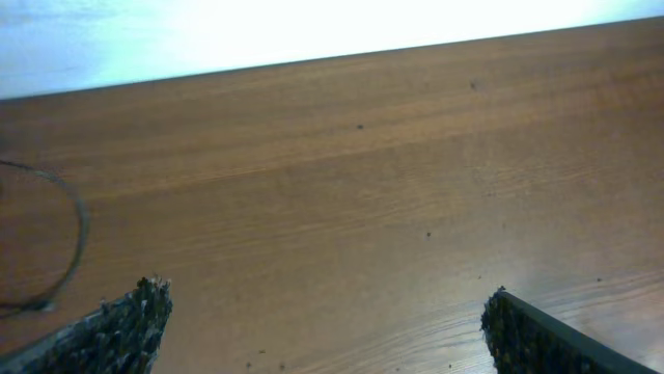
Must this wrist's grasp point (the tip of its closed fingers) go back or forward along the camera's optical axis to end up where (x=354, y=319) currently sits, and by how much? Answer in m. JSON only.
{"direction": "forward", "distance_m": 0.311}

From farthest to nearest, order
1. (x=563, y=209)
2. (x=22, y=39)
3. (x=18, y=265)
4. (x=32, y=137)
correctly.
(x=563, y=209)
(x=32, y=137)
(x=18, y=265)
(x=22, y=39)

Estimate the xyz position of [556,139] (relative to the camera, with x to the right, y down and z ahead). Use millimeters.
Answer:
(336, -72, 501)

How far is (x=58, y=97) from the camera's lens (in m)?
0.428

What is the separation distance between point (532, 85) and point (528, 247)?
0.252m

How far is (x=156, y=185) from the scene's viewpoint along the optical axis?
1.364 ft

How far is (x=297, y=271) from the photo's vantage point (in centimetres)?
41.2

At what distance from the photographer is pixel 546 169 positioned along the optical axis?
48.7 cm

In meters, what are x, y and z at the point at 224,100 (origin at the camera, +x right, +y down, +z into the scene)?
(-0.146, -0.117, 0.453)

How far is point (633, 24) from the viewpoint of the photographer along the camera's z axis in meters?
0.575

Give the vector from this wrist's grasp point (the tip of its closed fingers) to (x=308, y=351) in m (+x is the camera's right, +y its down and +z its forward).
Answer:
(-0.027, 0.158, 0.296)

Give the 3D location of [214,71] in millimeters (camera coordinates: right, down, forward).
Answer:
(-163, -160, 461)

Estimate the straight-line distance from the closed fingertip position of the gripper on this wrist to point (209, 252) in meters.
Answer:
0.346

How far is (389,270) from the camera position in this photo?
42.5 centimetres

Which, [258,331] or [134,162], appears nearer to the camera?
[258,331]

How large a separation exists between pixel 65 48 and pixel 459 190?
503 mm

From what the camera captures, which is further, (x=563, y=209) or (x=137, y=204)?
(x=563, y=209)

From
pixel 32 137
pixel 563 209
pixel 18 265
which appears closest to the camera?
pixel 18 265

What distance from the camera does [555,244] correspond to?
0.461 metres

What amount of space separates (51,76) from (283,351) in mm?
430

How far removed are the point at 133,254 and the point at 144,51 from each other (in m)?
0.240

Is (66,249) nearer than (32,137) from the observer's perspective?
Yes

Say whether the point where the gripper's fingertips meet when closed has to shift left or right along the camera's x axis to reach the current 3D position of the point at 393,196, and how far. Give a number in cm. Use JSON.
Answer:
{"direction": "right", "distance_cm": 8.2}

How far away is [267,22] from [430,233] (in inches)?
13.05

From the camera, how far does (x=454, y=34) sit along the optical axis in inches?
19.92

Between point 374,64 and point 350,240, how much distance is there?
0.258 m

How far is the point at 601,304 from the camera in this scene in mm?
448
